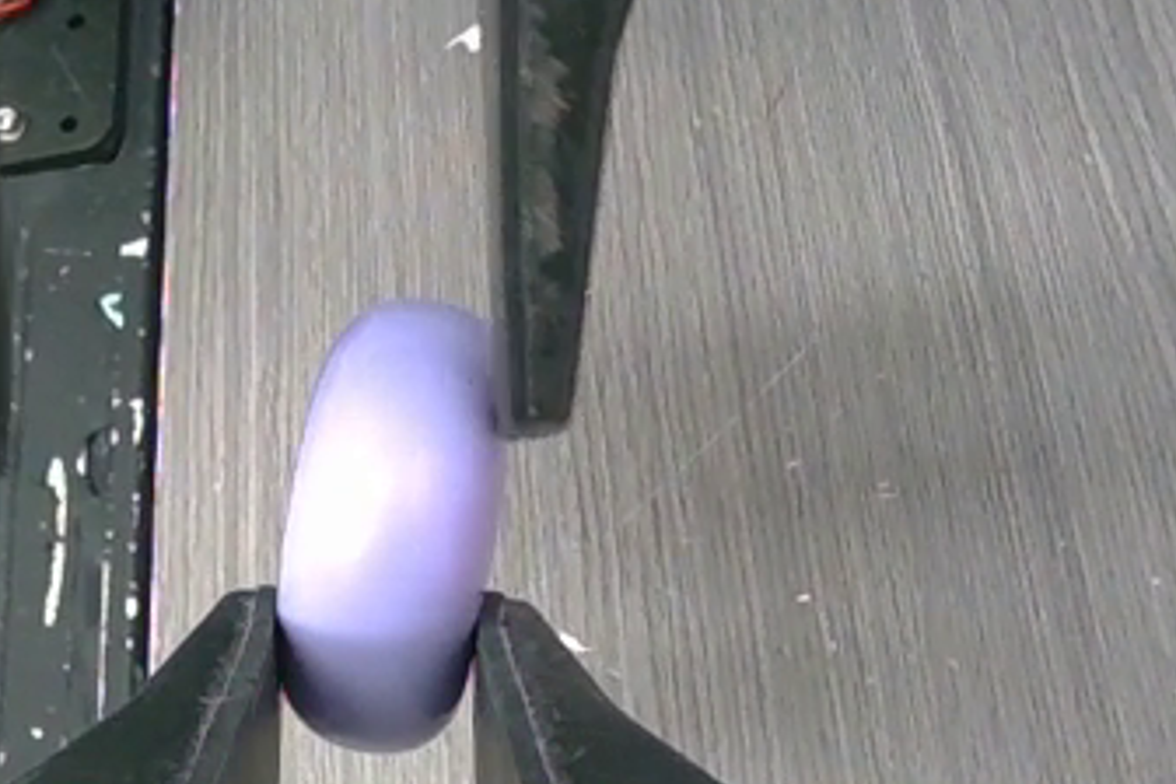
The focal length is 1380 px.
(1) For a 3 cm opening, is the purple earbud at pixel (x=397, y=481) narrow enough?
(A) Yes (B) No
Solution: A
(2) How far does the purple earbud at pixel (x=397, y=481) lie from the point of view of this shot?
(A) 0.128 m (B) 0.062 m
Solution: A
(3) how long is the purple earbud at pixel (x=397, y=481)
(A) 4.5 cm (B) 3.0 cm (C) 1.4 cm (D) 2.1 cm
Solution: A
